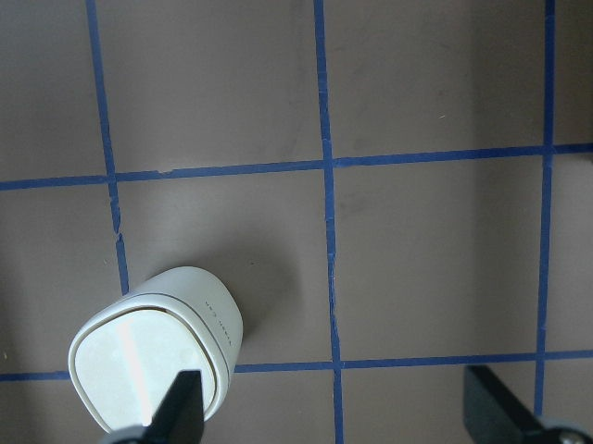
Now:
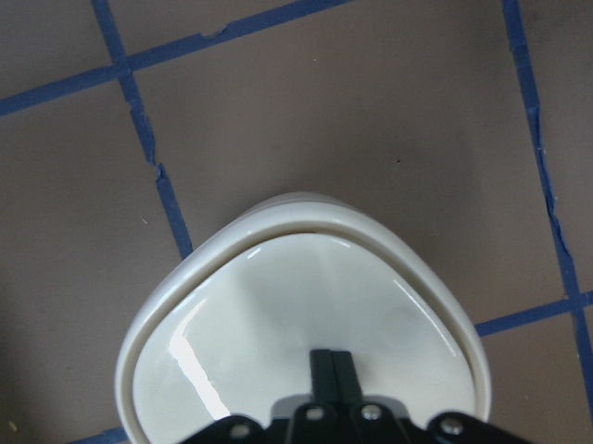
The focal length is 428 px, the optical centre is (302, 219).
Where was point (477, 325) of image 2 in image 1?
[282, 364]
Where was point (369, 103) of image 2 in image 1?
[242, 229]
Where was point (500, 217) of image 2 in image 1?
[303, 308]
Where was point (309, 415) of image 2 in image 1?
on the gripper
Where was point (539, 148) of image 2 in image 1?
[331, 276]
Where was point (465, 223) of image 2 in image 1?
[283, 306]
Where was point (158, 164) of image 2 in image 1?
[119, 233]
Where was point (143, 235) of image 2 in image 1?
[103, 269]
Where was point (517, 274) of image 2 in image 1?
[307, 341]
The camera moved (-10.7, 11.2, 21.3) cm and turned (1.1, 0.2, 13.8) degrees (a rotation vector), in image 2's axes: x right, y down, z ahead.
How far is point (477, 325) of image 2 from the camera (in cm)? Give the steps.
Match in image 1: (282, 364)
Lens distortion: small
Corrected for the turn = (282, 364) rotated by (-1.1, -0.2, -13.8) degrees = (317, 374)
Disparity in x = 317 - 477 = -160 px
Pixels from centre = 317 - 302 = 15 px
Depth = (focal length × move right - pixels from centre × move ahead) / disparity = (428 × (-10.7) - 15 × 21.3) / (-160) = (-4579.6 - 319.5) / (-160) = -4899.1 / (-160) = 30.6 cm
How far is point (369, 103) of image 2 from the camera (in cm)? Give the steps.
Match in image 1: (242, 229)
Lens distortion: small
Corrected for the turn = (242, 229) rotated by (-1.1, -0.2, -13.8) degrees = (246, 251)
Disparity in y = 251 - 103 = 148 px
Pixels from centre = 251 - 219 = 32 px
Depth = (focal length × move down - pixels from centre × move ahead) / disparity = (428 × 11.2 - 32 × 21.3) / 148 = (4793.6 - 681.6) / 148 = 4112 / 148 = 27.8 cm
